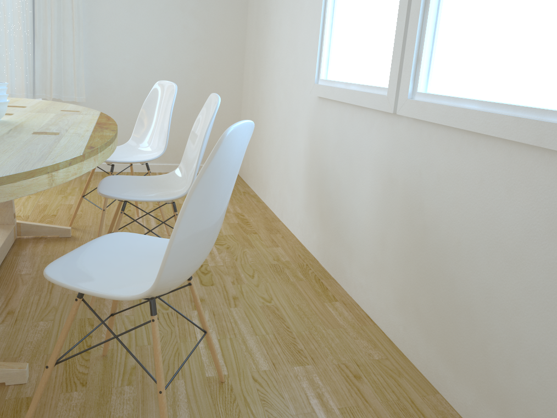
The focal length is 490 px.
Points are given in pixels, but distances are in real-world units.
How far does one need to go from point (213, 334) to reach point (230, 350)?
0.13m

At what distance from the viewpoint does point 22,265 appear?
2.38 m

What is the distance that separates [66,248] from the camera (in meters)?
2.62

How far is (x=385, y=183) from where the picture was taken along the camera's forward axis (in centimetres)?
203

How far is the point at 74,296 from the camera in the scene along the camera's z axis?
7.01ft

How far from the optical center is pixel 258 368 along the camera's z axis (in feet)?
5.75

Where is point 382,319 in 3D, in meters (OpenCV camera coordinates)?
(0.44, 0.46, 2.08)

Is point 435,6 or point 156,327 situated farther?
point 435,6

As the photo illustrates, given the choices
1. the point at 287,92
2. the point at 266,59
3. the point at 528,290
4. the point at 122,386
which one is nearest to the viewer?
the point at 528,290

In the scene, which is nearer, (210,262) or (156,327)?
(156,327)

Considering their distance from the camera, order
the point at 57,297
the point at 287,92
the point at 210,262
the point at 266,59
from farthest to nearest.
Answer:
the point at 266,59
the point at 287,92
the point at 210,262
the point at 57,297

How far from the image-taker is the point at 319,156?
270cm

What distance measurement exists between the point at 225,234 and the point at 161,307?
0.97 metres

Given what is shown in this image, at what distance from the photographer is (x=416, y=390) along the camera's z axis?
5.62 ft

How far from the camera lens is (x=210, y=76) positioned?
14.2ft

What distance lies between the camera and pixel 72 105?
272cm

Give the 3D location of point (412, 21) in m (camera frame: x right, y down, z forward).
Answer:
(0.49, -0.68, 1.72)

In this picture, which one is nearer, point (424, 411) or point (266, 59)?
point (424, 411)

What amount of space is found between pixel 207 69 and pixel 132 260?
3201 millimetres

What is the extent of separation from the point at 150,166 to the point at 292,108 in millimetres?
1823

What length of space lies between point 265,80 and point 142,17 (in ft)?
4.10

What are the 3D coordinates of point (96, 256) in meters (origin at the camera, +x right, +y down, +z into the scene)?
(-0.53, 0.14, 1.43)

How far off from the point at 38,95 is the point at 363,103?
298cm
